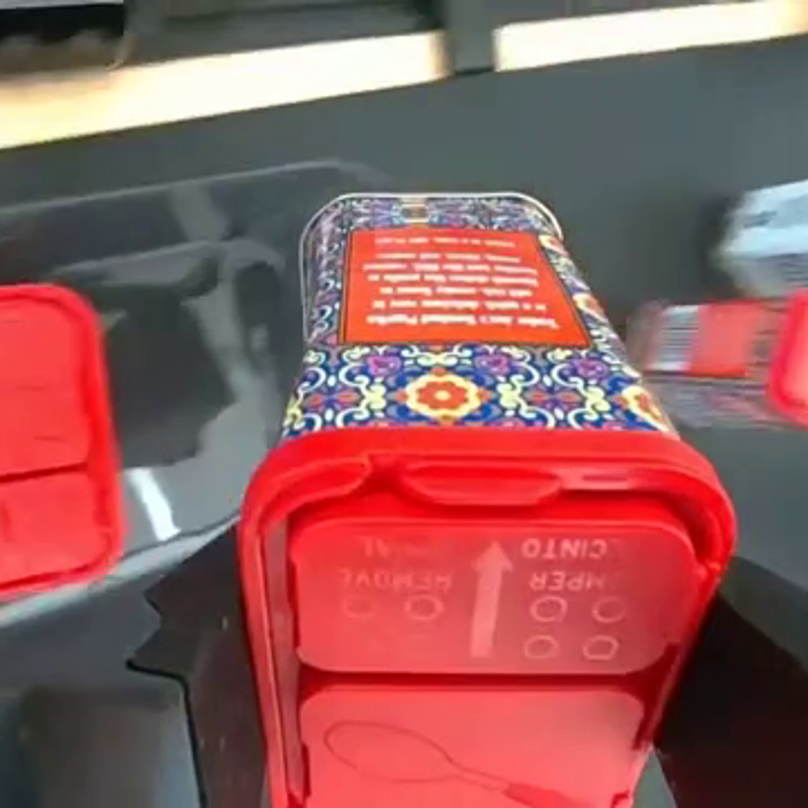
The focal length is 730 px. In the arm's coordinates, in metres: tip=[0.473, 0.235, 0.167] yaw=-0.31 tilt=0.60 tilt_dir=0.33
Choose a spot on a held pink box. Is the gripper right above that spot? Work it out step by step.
Held pink box: at (447, 337)
Where the gripper would land: (182, 452)
Offset right in the image ≈ -0.016 m (as if seen from straight overhead; perspective puts the point's pixel right of the landing spot)
Offset up in the image ≈ 0.026 m
Image right, in the arm's axes = (cos(yaw), sin(yaw)) = (cos(-0.31), sin(-0.31)) = (0.952, -0.305)
Image up, in the arm's axes = (-sin(yaw), cos(yaw)) = (0.305, 0.952)
Move = offset right × image right + offset up × image up = -0.016 × (0.952, -0.305) + 0.026 × (0.305, 0.952) = (-0.007, 0.030) m
Goal = tip + move = (0.473, 0.235) + (-0.007, 0.030) = (0.466, 0.265) m
Length of the move = √((-0.007)² + 0.030²) = 0.031 m
Lined up (within 0.02 m)? 0.031 ≥ 0.02, so no
